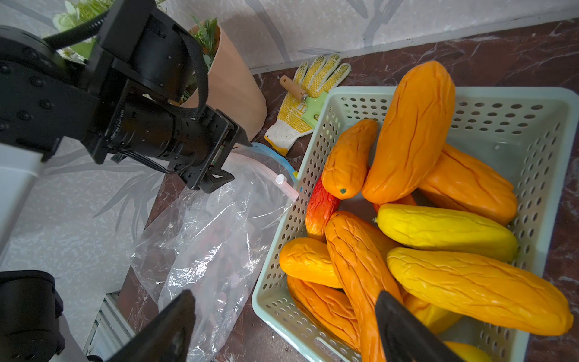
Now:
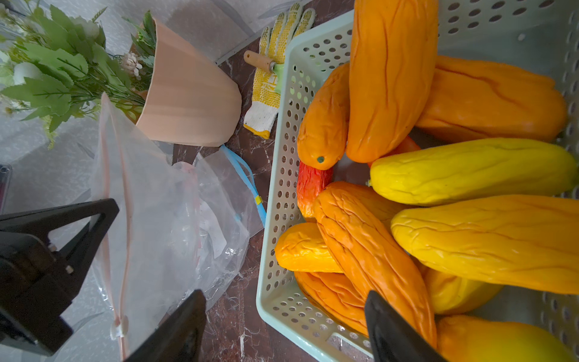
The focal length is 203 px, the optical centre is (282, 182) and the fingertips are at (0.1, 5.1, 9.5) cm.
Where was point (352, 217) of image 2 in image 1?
[360, 243]
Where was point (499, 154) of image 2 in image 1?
[474, 225]
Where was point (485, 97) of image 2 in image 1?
[469, 182]
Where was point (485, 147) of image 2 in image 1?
[465, 217]
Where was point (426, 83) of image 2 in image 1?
[434, 161]
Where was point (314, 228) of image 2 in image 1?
[319, 244]
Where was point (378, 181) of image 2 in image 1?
[384, 220]
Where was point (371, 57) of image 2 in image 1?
[403, 131]
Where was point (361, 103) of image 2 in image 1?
[385, 159]
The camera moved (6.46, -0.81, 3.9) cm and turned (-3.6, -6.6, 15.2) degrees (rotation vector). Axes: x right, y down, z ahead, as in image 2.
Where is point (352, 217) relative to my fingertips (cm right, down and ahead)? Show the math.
Match in image 1: (360, 243)
Lens distortion: small
Without the rotation = (360, 243) rotated by (3.6, 6.6, -15.2) degrees = (399, 206)
Shift in x = 399 − 352 = 47 px
Pixels from centre = 399 − 282 = 117 px
Depth = (focal length × move right − pixels from centre × move ahead) ÷ shift = (203 × 6.46 − 117 × 3.9) ÷ 47 = (1311.38 − 456.3) ÷ 47 = 855.08 ÷ 47 = 18.2 cm
Right of the camera ≈ 6.2 cm
Down from the camera ≈ 3.0 cm
From the fingertips = (right, down, depth) − fingertips = (6.2, 3.0, 18.2) − (0.1, 5.1, 9.5) = (6.1, -2.1, 8.7) cm
Between the fingers? no
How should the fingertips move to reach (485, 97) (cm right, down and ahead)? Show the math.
Match in image 1: (469, 182)
Lens distortion: small
Without the rotation = (469, 182) rotated by (3.6, 6.6, -15.2) degrees = (510, 109)
Shift in x = 510 − 485 = 25 px
Pixels from centre = 510 − 282 = 228 px
Depth = (focal length × move right − pixels from centre × move ahead) ÷ shift = (203 × 6.46 − 228 × 3.9) ÷ 25 = (1311.38 − 889.2) ÷ 25 = 422.18 ÷ 25 = 16.9 cm
Right of the camera ≈ 16.9 cm
Down from the camera ≈ -6.6 cm
From the fingertips = (right, down, depth) − fingertips = (16.9, -6.6, 16.9) − (0.1, 5.1, 9.5) = (16.8, -11.7, 7.4) cm
Between the fingers? no
